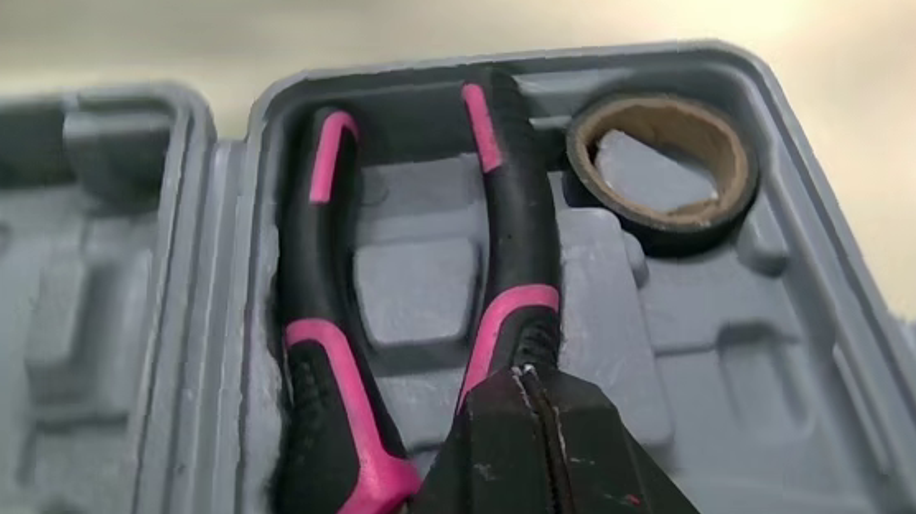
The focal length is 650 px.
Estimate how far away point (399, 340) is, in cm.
12.6
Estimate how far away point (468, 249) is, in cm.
13.6
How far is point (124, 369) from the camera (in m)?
0.120
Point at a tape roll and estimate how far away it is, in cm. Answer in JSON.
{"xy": [658, 121], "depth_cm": 14.8}
